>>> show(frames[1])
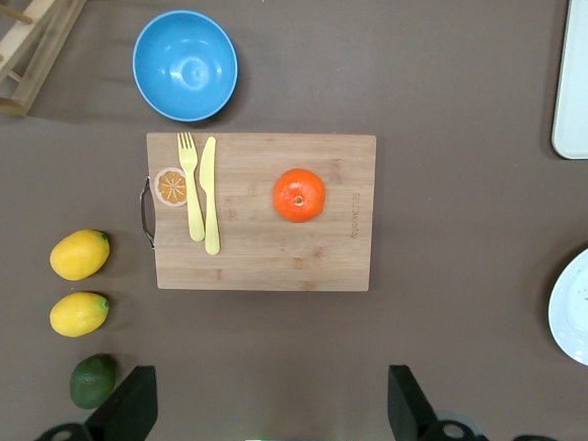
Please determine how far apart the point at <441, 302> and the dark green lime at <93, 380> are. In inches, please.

The vector from the point at <441, 302> to the dark green lime at <93, 380> has a length of 22.1 in.

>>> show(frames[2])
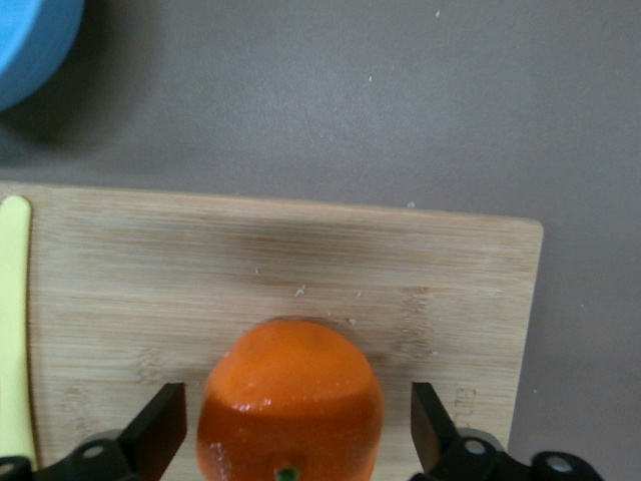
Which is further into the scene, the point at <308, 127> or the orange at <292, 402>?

From the camera's viewpoint, the farther of the point at <308, 127> and the orange at <292, 402> is the point at <308, 127>.

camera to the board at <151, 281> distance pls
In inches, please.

The estimated depth of the board at <151, 281> from the camera is 6.9 in.

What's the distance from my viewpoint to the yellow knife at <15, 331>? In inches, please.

Along the camera's viewing axis, the yellow knife at <15, 331> is 6.8 in out.

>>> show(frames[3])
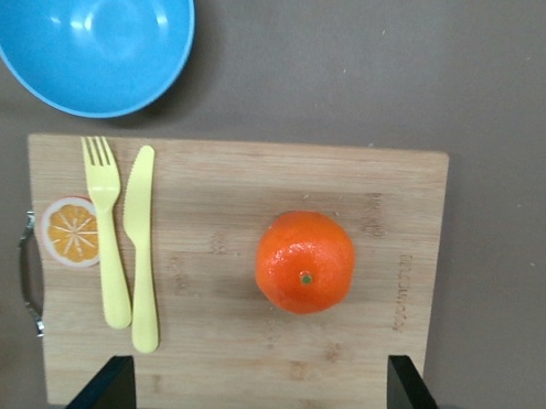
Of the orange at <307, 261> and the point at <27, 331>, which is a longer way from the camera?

Between the orange at <307, 261> and the point at <27, 331>, the object deeper in the scene is the point at <27, 331>.

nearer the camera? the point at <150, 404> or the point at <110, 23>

Measured from the camera, the closer of the point at <150, 404> and the point at <110, 23> is the point at <110, 23>.

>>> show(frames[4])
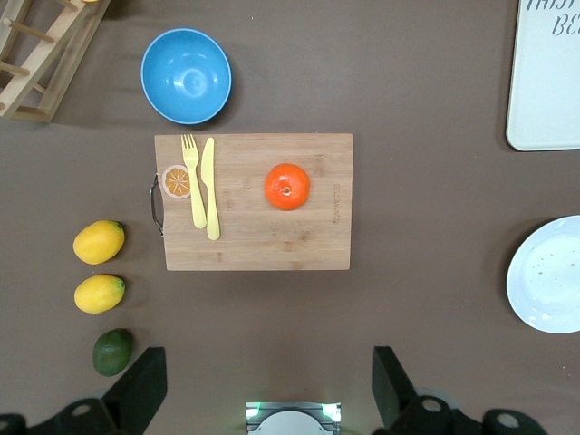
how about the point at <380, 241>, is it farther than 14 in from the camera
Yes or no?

Yes.

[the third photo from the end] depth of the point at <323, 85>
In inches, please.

Along the camera's viewing axis, the point at <323, 85> is 7.0 in out.

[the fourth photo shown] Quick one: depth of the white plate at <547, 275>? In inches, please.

The range from the camera to the white plate at <547, 275> is 25.6 in.

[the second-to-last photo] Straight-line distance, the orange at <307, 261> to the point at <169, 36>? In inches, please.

The straight-line distance between the orange at <307, 261> and the point at <169, 36> is 7.5 in.

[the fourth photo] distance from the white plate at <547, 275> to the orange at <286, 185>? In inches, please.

Taking depth into account, the white plate at <547, 275> and the orange at <286, 185> are 20.5 in apart.

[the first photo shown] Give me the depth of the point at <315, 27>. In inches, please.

Seen from the camera, the point at <315, 27> lies at a depth of 21.5 in.

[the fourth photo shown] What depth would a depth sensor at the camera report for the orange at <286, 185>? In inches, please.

The picture puts the orange at <286, 185> at a depth of 21.5 in.

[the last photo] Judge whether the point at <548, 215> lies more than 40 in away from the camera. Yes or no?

No.

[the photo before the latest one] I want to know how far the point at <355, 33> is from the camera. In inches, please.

The camera sees the point at <355, 33> at a depth of 12.9 in.

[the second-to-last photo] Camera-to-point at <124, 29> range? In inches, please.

The point at <124, 29> appears at a camera distance of 12.7 in.

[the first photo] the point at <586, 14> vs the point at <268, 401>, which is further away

Seen from the camera, of the point at <586, 14> and the point at <268, 401> the further one is the point at <268, 401>.

